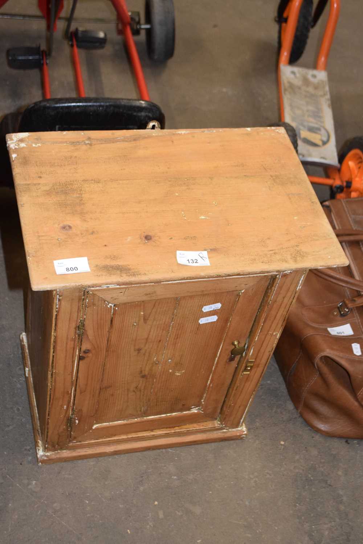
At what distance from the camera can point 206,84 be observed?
3.28m

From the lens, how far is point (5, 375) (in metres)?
2.00

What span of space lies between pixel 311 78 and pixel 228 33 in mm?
954

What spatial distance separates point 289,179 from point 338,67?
2429 mm

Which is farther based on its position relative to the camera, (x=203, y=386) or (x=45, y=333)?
(x=203, y=386)

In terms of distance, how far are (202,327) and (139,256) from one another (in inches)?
12.1

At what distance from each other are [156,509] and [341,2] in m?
3.55

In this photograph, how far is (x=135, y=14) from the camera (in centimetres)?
308

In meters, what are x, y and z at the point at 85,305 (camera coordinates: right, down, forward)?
(-0.20, 0.07, 1.29)

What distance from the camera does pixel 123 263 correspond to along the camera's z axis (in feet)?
4.07

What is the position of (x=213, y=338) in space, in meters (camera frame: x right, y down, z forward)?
(0.08, 0.16, 1.53)

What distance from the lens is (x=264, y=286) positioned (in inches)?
55.1

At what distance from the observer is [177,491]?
5.98 feet

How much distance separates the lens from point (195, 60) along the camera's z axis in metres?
3.40

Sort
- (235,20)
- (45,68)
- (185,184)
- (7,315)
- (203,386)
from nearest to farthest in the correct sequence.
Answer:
(185,184) → (203,386) → (7,315) → (45,68) → (235,20)

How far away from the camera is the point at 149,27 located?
3072 mm

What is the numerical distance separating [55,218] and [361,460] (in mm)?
1299

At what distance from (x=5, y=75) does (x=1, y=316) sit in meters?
1.48

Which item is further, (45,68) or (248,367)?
(45,68)

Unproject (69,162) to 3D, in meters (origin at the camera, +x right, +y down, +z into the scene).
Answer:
(-0.25, -0.25, 1.39)

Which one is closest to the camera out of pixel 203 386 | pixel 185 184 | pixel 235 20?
pixel 185 184

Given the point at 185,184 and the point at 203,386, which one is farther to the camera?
the point at 203,386

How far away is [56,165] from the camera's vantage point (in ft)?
4.52
